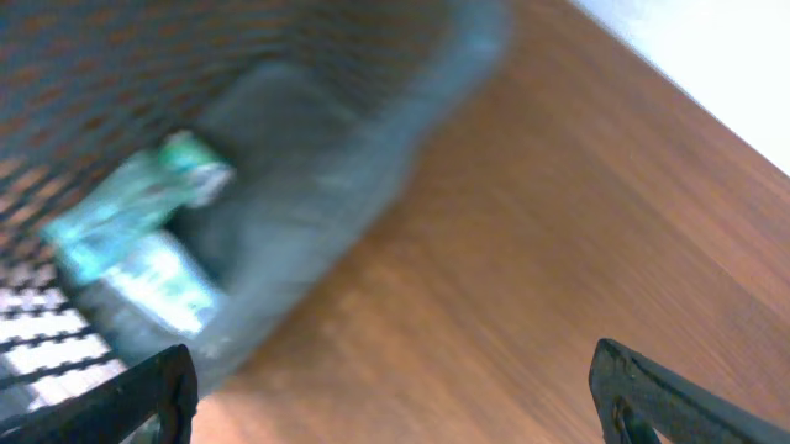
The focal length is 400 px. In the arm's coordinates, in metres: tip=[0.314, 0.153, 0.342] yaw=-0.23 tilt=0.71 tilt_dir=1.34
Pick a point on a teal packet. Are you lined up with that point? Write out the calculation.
Teal packet: at (94, 233)
Where the gripper would land if lowered vertically: (395, 337)
Offset right in the image ~ -0.251 m
Offset up in the image ~ 0.082 m
Image right, in the arm's axes = (cos(yaw), sin(yaw)) = (cos(-0.23), sin(-0.23)) = (0.974, -0.228)
Image up, in the arm's axes = (-sin(yaw), cos(yaw)) = (0.228, 0.974)
Move = offset right * image right + offset up * image up = -0.251 * (0.974, -0.228) + 0.082 * (0.228, 0.974) = (-0.226, 0.137) m
Goal = tip + move = (0.314, 0.153) + (-0.226, 0.137) = (0.088, 0.290) m
Distance to move = sqrt((-0.226)**2 + 0.137**2) = 0.264 m
Lined up (within 0.02 m)? 0.264 >= 0.02, so no
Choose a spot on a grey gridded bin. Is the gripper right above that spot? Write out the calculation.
Grey gridded bin: at (314, 84)
Where the gripper would land if lowered vertically: (395, 337)
Offset right in the image ~ -0.080 m
Offset up in the image ~ 0.236 m
Image right, in the arm's axes = (cos(yaw), sin(yaw)) = (cos(-0.23), sin(-0.23)) = (0.974, -0.228)
Image up, in the arm's axes = (-sin(yaw), cos(yaw)) = (0.228, 0.974)
Move = offset right * image right + offset up * image up = -0.080 * (0.974, -0.228) + 0.236 * (0.228, 0.974) = (-0.024, 0.248) m
Goal = tip + move = (0.314, 0.153) + (-0.024, 0.248) = (0.290, 0.401) m
Distance to move = sqrt((-0.024)**2 + 0.248**2) = 0.249 m
Lined up (within 0.02 m)? 0.249 >= 0.02, so no
